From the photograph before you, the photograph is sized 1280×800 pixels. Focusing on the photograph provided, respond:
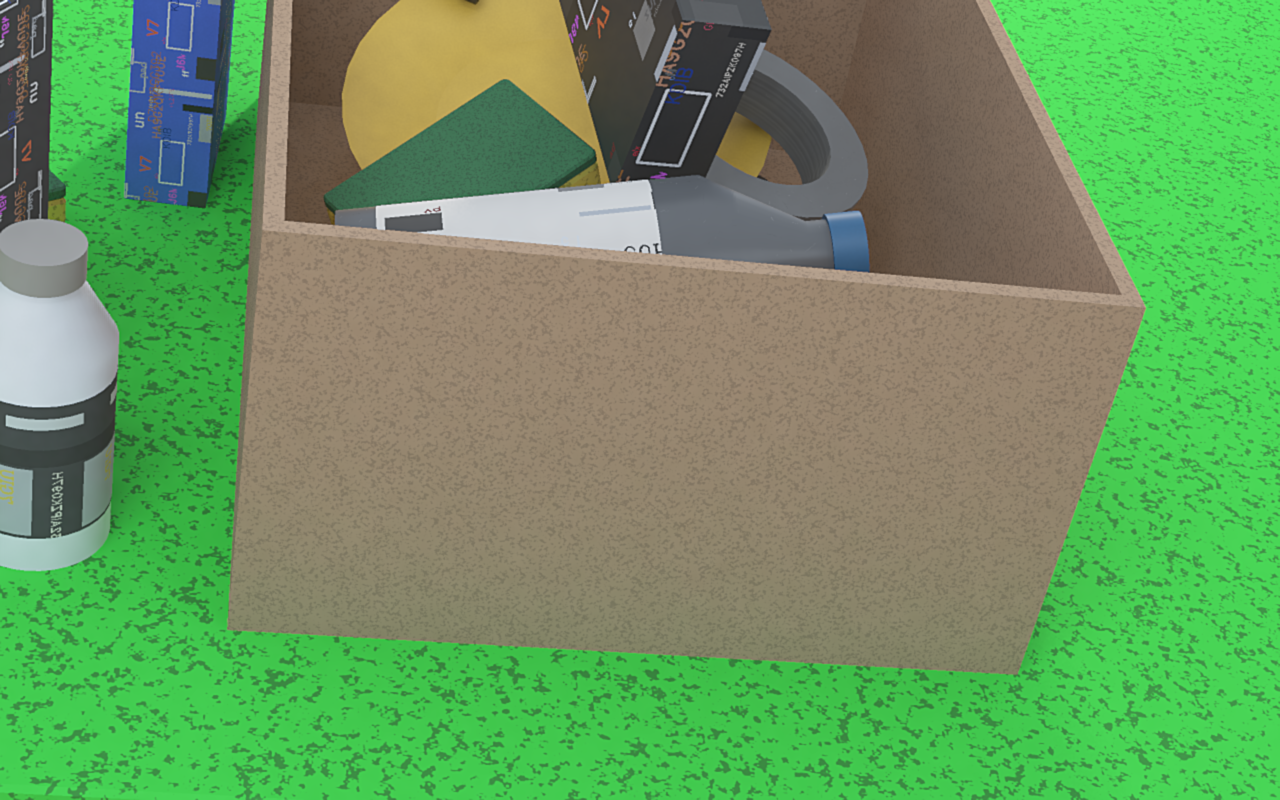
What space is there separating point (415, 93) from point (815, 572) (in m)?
0.324

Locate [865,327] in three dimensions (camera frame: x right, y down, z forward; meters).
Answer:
(0.077, -0.025, 0.785)

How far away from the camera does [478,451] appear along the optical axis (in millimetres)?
799

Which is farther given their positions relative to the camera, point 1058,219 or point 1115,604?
point 1115,604

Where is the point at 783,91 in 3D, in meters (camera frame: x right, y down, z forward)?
(0.063, -0.135, 1.011)

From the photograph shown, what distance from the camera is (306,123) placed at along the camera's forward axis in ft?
3.731

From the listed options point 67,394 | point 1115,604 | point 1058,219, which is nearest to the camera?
point 67,394

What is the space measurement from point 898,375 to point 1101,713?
17.3 cm

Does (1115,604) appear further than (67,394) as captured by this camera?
Yes

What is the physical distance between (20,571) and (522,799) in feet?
0.676

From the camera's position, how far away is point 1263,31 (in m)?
1.439

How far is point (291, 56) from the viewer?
113.7 cm

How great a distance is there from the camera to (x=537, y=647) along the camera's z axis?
855 millimetres

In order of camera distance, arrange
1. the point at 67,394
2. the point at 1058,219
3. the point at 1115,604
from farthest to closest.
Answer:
the point at 1115,604
the point at 1058,219
the point at 67,394

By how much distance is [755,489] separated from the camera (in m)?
0.822

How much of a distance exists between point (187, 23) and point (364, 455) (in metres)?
0.299

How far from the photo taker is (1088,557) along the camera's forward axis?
3.145 feet

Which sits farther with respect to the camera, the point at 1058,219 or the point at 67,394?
the point at 1058,219

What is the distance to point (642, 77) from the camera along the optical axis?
88.2 cm

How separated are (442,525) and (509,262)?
0.366 feet

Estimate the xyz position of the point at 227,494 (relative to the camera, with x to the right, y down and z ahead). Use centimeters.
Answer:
(-16.0, 3.7, 89.7)

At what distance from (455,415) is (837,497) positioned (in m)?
0.142

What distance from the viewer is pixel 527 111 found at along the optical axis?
3.179 feet
